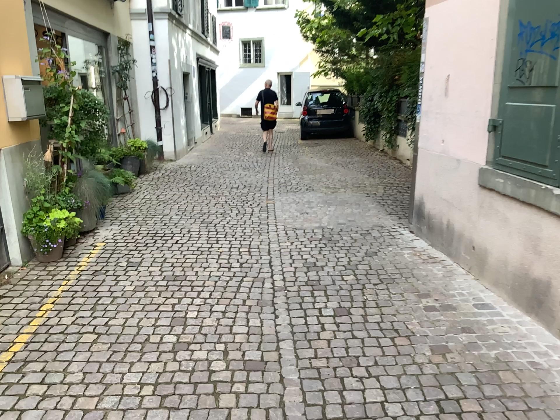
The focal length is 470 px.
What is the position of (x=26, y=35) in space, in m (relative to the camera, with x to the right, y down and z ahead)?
(-2.19, -1.54, 4.09)

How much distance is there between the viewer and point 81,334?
9.38ft

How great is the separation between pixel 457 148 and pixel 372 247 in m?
1.21

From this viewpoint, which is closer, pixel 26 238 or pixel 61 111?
pixel 26 238

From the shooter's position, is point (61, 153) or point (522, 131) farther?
point (61, 153)

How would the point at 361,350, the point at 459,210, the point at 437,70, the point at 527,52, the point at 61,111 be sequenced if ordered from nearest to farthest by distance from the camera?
the point at 361,350 → the point at 527,52 → the point at 459,210 → the point at 437,70 → the point at 61,111

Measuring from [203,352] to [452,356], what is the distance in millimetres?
1411

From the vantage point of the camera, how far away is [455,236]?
3.96m

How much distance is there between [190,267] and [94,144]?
1752 millimetres

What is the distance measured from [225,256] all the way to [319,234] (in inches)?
45.8

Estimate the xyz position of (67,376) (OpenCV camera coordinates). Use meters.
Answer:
(-1.08, 0.87, 2.43)

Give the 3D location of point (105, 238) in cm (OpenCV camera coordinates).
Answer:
(-173, 29, 472)

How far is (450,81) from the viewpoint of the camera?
13.0ft

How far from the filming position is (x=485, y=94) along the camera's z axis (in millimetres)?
3434

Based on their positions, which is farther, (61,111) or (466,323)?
(61,111)

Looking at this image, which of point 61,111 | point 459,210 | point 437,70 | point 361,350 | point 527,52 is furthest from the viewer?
point 61,111

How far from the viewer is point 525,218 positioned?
119 inches

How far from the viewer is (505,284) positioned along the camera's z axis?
3238 millimetres

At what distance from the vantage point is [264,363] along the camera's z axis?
259 cm

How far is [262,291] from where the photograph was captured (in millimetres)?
3533

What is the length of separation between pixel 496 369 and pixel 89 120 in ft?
13.3

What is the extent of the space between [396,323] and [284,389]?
38.9 inches

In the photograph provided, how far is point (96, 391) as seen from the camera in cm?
232
